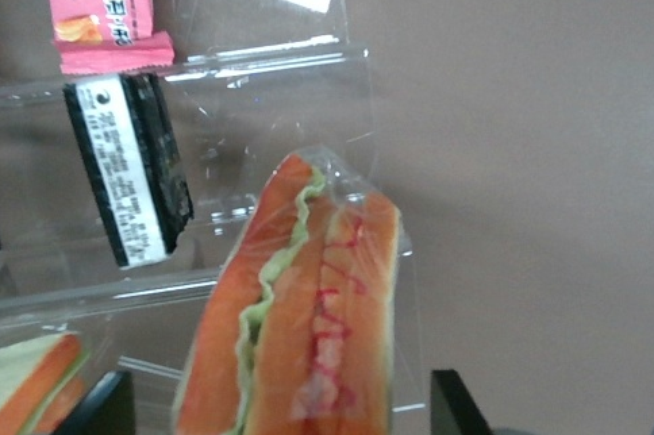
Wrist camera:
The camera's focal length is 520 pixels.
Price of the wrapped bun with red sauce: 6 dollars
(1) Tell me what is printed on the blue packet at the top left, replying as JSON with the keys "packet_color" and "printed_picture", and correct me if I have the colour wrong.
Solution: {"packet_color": "pink, not blue", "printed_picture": "an orange-coloured food item beside some dark lettering"}
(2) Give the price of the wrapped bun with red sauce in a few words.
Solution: 6 dollars
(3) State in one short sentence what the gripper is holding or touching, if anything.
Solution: The gripper's jaws are open and don't appear to be holding anything.
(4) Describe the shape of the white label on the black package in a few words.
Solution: A long, narrow rectangle.
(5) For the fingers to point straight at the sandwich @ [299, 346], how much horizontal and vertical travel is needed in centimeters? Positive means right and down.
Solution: [0.5, -2.1]
